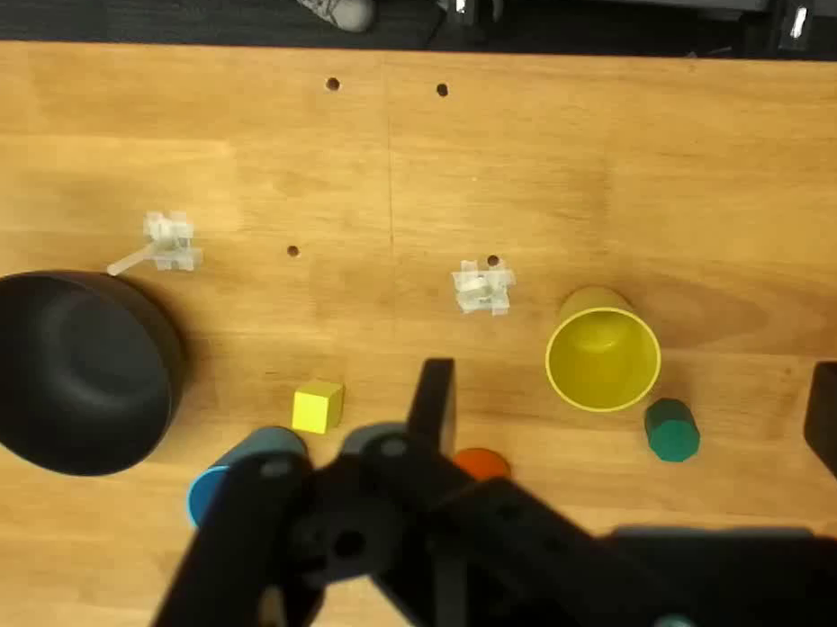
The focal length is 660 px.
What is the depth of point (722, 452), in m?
0.559
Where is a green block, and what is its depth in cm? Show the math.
Position in the image: (672, 429)
Edge pixels: (660, 399), (681, 462)
Apparent size = sqrt((681 - 660)**2 + (462 - 399)**2) = 66 px
Physical size ~ 5.2 cm
Distance from the camera = focal length * physical size / apparent size = 660 * 5.2 / 66 = 52.0 cm
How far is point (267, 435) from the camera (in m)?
0.563
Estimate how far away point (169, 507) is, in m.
0.619
